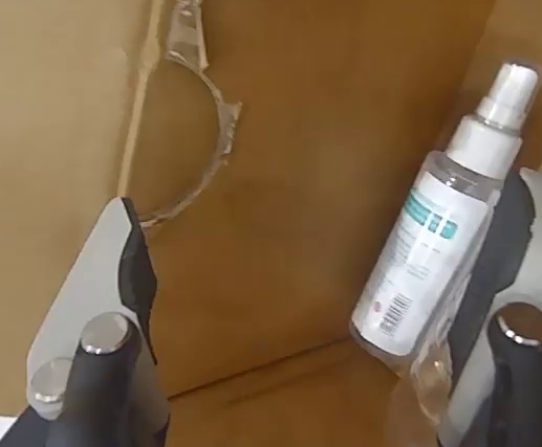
which is deeper the surface at (274,291) or the surface at (145,290)
=> the surface at (274,291)
How far is the surface at (127,43) from me, looking through this camera? Don't use digits.
=> fourteen centimetres
Is the surface at (277,383) more in the foreground than the surface at (477,121)? Reply YES or NO.
=> NO
How far is it from the surface at (127,43) over to the surface at (477,121)? Don't use digits.
=> thirteen centimetres
